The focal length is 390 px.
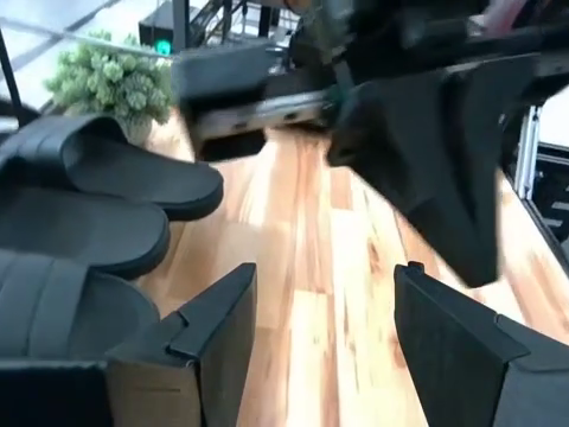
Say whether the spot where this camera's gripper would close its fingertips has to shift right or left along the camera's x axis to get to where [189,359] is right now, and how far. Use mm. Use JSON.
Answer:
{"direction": "left", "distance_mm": 28}

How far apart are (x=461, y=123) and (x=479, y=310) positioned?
0.275 ft

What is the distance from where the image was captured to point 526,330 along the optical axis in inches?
2.62

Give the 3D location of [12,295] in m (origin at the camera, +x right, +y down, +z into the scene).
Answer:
(-0.172, 0.052, 0.246)

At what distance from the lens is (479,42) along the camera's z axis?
13.5cm

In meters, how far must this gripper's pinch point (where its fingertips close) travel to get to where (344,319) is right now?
0.31

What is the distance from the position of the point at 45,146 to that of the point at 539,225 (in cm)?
66.0

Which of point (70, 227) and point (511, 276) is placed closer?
point (70, 227)

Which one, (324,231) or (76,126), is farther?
(324,231)

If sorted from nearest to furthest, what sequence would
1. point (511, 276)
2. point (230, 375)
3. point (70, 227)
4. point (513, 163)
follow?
point (230, 375) → point (70, 227) → point (511, 276) → point (513, 163)

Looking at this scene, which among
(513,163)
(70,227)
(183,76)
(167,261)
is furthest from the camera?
(513,163)

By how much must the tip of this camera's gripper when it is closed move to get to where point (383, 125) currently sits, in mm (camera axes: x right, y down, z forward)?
(22, -51, 27)

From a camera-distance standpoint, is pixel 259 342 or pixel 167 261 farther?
pixel 167 261

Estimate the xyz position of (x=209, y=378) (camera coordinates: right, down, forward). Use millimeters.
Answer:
(-13, 28, 65)

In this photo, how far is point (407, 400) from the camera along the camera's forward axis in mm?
345

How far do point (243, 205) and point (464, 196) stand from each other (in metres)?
0.39

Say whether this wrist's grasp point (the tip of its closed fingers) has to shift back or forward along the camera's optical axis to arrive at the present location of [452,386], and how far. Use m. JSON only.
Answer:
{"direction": "back", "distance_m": 0.037}

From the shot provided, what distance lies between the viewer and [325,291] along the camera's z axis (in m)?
0.42

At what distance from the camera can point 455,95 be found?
13.6cm

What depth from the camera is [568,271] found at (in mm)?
510

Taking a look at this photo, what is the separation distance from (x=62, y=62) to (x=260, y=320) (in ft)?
1.29

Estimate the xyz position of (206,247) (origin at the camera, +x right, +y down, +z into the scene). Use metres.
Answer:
(-0.089, 0.039, 0.444)

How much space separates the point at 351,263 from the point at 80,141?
1.058ft

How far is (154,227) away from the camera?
1.119 feet

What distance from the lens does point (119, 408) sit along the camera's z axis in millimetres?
39

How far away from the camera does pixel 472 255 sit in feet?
0.46

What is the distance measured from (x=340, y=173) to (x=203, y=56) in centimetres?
49.4
